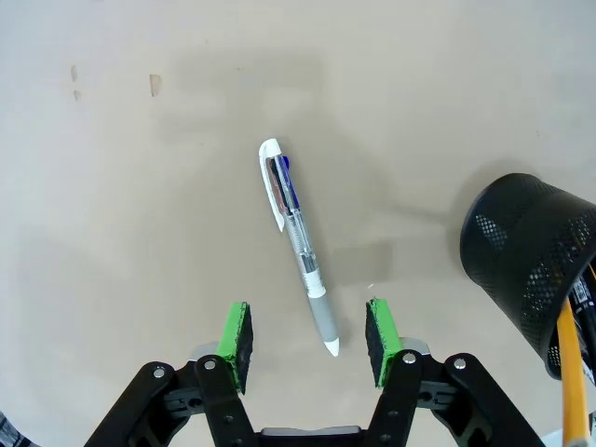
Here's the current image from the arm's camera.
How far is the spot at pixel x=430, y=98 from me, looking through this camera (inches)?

6.4 inches

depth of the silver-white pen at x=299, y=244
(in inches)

7.2 inches

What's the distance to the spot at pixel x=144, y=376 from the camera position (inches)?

3.6 inches

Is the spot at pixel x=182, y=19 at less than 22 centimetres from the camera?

yes

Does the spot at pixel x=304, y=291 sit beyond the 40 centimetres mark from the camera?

no

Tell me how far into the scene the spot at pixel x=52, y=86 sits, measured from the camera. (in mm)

156 millimetres

